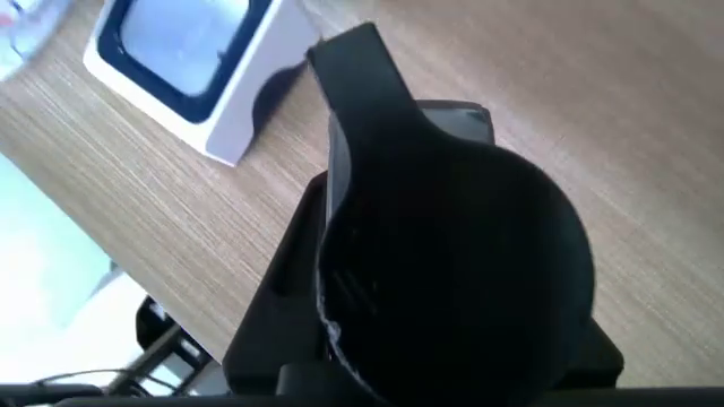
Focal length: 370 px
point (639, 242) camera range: 24 centimetres
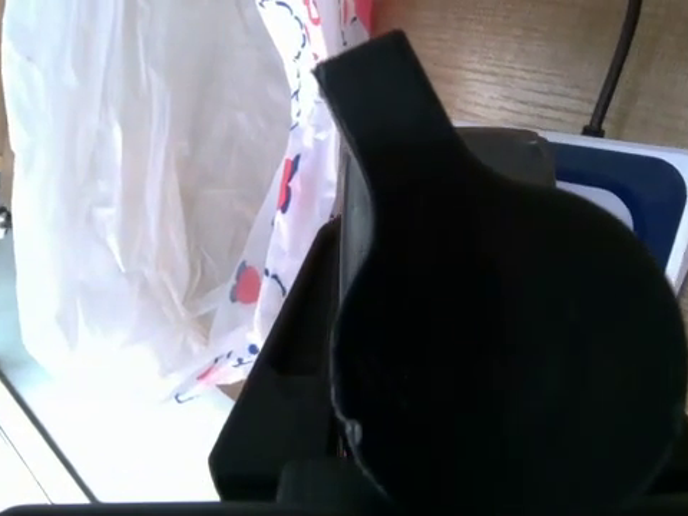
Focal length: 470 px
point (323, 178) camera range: 23 centimetres
